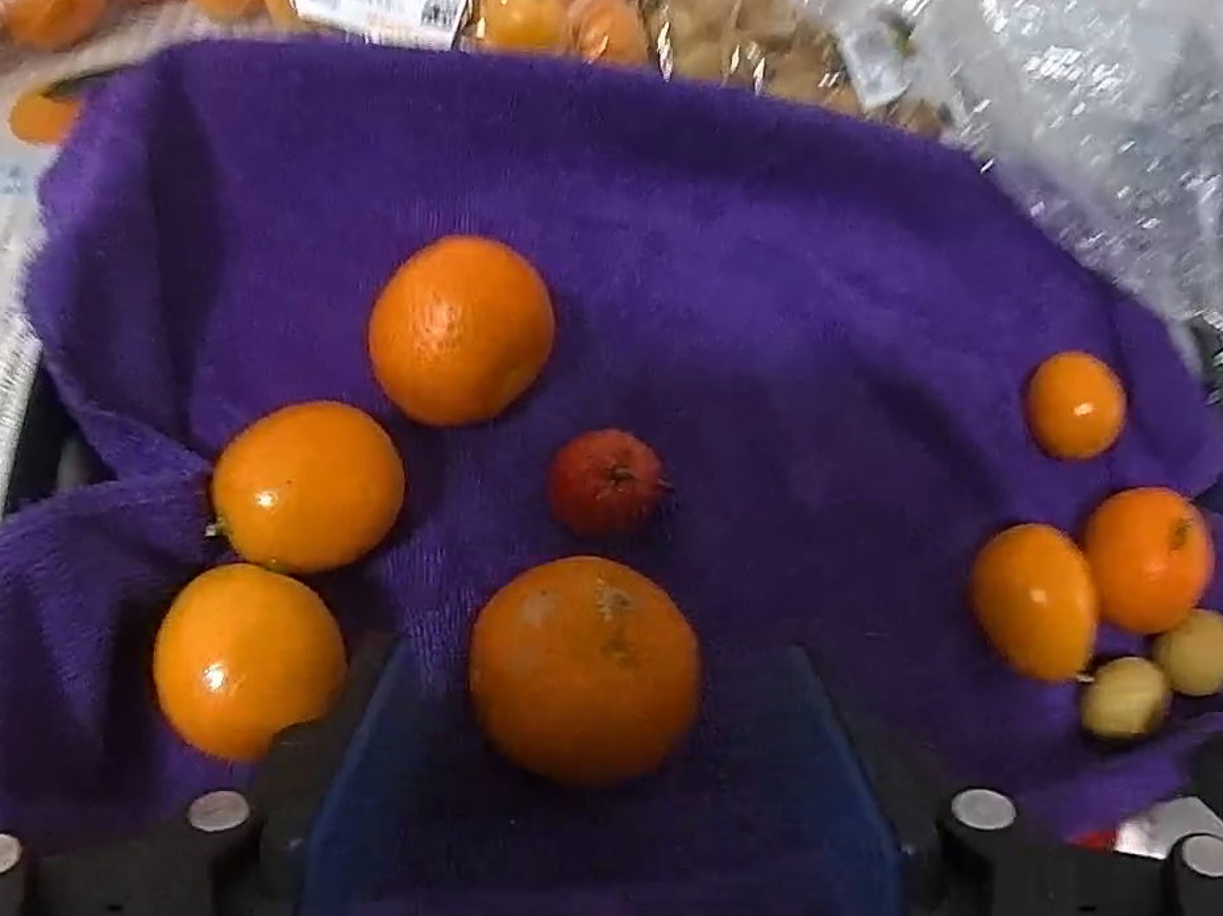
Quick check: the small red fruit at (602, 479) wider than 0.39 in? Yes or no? yes
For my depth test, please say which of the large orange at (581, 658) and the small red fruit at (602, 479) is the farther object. small red fruit
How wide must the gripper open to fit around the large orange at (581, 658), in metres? 0.040
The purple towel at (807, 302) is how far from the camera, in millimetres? 230
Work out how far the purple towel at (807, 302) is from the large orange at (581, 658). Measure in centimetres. 14.2
